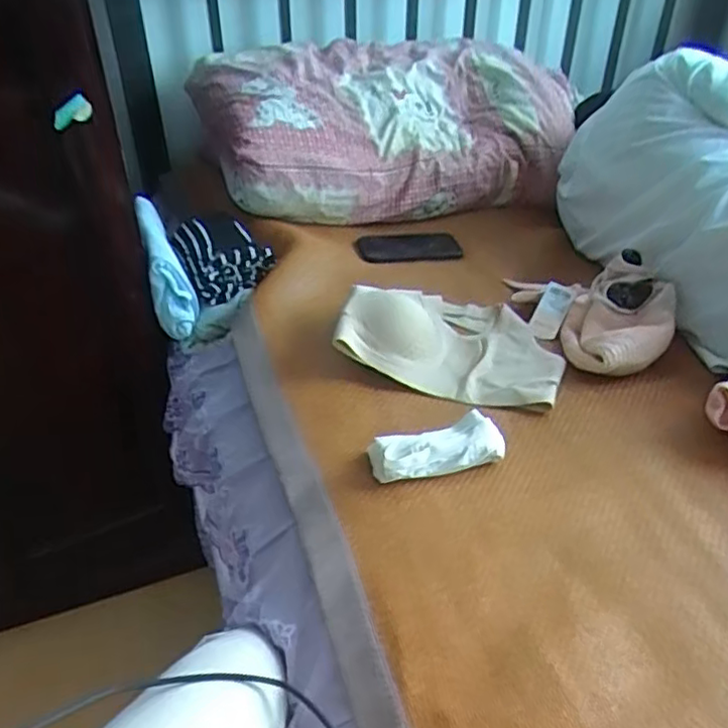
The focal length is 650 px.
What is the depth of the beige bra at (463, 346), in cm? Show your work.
Edges: (334, 331), (565, 367)
Actual span ≈ 30.5 cm
Span in pixels = √((565 − 334)² + (367 − 331)²) = 234 px
Distance from the camera = focal length × actual span ÷ span in pixels = 650 × 30.5 ÷ 234 = 84.7 cm
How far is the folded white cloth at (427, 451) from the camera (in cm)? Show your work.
Edges: (371, 468), (500, 432)
Actual span ≈ 14.3 cm
Span in pixels = √((500 − 371)² + (468 − 432)²) = 134 px
Distance from the camera = focal length × actual span ÷ span in pixels = 650 × 14.3 ÷ 134 = 69.4 cm
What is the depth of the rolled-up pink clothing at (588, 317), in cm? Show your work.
Edges: (511, 300), (675, 300)
Actual span ≈ 22.5 cm
Span in pixels = 675 − 511 = 164 px
Distance from the camera = focal length × actual span ÷ span in pixels = 650 × 22.5 ÷ 164 = 89.2 cm
